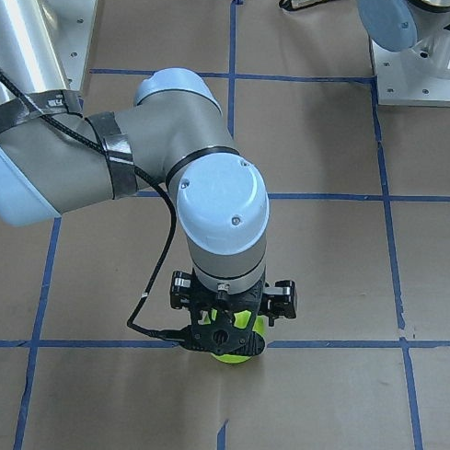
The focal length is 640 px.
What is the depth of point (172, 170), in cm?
57.5
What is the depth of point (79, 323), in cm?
86.1
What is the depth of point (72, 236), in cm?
92.6
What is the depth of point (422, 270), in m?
0.924
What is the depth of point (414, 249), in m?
0.940
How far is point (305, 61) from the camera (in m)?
1.110
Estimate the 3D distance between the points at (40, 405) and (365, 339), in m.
0.427
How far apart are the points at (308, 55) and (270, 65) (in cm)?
7.0
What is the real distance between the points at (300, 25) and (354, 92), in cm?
17.3
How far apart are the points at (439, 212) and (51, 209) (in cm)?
60.5
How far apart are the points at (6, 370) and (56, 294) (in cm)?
11.7
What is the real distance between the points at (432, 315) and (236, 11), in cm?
66.0
